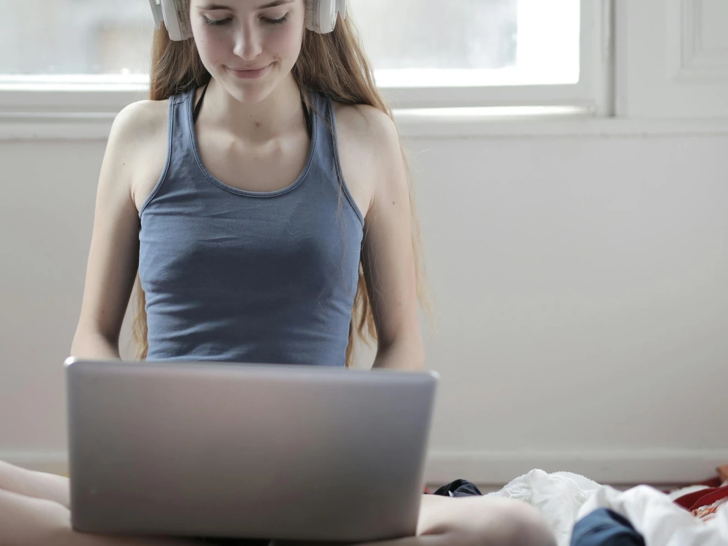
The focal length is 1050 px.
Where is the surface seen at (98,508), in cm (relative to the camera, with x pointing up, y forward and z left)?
(-23, 100, 26)

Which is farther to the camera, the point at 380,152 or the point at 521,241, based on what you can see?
the point at 521,241

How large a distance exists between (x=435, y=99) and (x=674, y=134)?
501mm

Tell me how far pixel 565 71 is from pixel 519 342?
60 centimetres

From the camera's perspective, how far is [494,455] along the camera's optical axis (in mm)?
2220

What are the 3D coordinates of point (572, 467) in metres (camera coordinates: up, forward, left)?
(-0.40, 2.22, -0.43)

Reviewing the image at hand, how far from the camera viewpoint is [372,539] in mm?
1123

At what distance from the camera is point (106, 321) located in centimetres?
153

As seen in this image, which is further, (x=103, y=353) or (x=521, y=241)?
(x=521, y=241)

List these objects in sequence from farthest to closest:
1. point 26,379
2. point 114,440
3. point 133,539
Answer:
point 26,379 → point 133,539 → point 114,440

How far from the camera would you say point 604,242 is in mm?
2236

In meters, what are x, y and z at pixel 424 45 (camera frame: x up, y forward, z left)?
(0.52, 2.38, -0.14)

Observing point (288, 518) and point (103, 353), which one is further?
point (103, 353)

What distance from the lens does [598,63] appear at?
2234 mm

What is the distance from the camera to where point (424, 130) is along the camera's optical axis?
2197mm

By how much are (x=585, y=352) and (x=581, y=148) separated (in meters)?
0.43

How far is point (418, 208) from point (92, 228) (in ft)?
2.23

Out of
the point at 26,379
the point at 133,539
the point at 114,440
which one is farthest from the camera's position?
the point at 26,379

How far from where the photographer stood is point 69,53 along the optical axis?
91.4 inches

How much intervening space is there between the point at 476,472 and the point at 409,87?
82cm

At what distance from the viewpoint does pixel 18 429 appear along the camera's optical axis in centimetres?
217

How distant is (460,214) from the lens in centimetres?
222

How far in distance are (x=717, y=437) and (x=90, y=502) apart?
161 centimetres
